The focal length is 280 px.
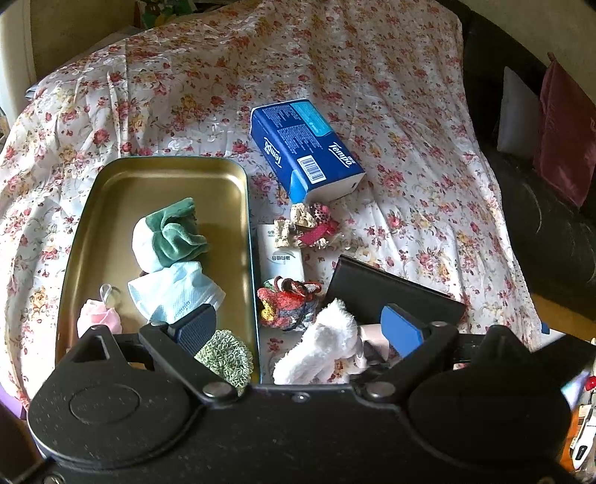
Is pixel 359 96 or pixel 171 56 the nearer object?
pixel 171 56

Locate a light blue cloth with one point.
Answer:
(175,290)

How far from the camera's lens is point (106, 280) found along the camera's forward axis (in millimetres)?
244

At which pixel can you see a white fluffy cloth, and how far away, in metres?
(324,343), 0.243 metres

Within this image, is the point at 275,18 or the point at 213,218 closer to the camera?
the point at 213,218

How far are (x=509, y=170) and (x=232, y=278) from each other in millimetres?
934

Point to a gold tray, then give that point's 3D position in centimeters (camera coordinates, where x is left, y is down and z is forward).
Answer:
[157, 179], at (19.1, -8.5, 32.8)

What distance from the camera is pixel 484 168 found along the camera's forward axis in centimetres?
61.9

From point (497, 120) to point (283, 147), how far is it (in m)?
1.00

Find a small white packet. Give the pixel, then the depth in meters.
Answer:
(283, 257), 0.307 meters

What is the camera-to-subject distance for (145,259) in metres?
0.23

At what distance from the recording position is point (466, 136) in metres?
0.61

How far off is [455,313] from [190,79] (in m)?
0.51

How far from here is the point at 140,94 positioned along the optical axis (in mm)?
312

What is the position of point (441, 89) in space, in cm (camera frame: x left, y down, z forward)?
(-42.2, -46.1, 66.7)

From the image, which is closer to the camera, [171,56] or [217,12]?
[171,56]

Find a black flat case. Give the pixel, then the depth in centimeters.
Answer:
(391, 287), 28.5 centimeters

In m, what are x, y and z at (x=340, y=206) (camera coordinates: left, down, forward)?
(-0.055, -0.052, 0.385)

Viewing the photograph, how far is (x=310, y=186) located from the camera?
31.7 cm

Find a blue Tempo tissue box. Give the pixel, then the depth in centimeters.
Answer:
[306, 149], 33.5 centimeters

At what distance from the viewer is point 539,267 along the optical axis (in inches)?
23.35

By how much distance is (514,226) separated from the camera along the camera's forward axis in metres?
0.59

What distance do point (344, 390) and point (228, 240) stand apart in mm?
273
